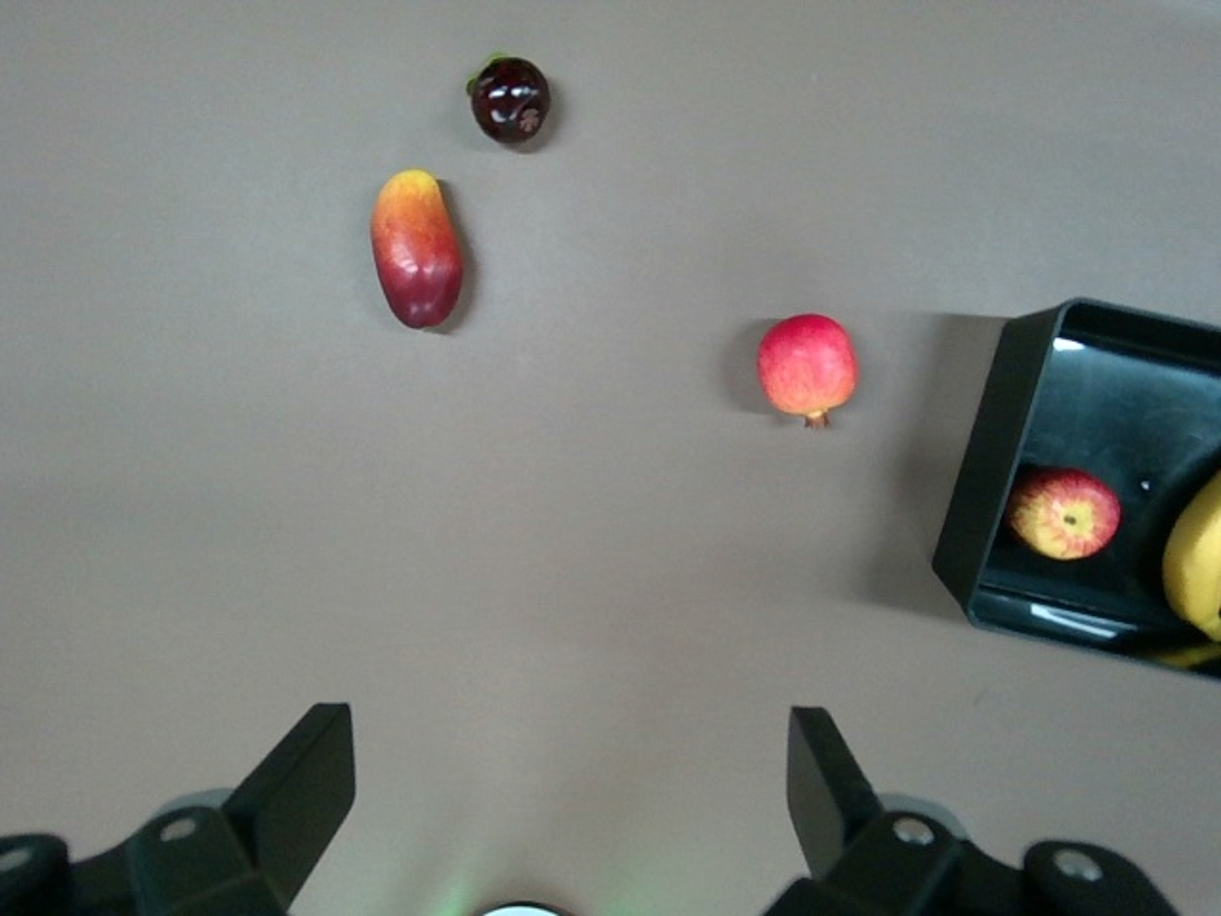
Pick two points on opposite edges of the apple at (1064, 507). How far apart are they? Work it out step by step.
True size: about 6.9 cm
Edges: (1041, 553), (1082, 472)
Size in pixels = sqrt((1082 - 1041)^2 + (553 - 472)^2) = 91 px
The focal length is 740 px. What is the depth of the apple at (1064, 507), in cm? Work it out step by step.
Distance from the camera = focal length * true size / size in pixels = 740 * 6.9 / 91 = 56.1 cm
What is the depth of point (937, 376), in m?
0.606
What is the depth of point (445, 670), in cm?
67.9
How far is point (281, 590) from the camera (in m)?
0.676
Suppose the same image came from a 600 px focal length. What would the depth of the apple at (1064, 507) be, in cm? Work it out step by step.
Distance from the camera = focal length * true size / size in pixels = 600 * 6.9 / 91 = 45.5 cm
